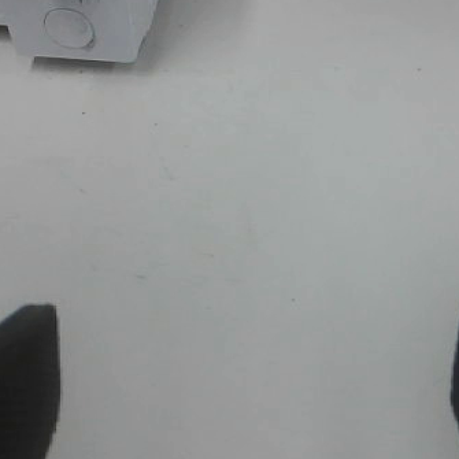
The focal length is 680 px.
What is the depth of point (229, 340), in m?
0.39
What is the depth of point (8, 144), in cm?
49.0
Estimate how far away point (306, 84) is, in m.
0.54
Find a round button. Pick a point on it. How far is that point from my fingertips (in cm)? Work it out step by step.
Where the fingertips would meet: at (258, 350), depth ≈ 12.0 cm
Round button: at (70, 29), depth ≈ 50.7 cm
Ahead = object depth - fingertip depth = 50.7 - 12.0 = 38.7 cm
Right of the fingertips ≈ -13.8 cm
Down from the fingertips ≈ -13.7 cm
Total distance = √(ahead² + right² + down²) = √(38.7² + (-13.8)² + (-13.7)²) = 43.3 cm
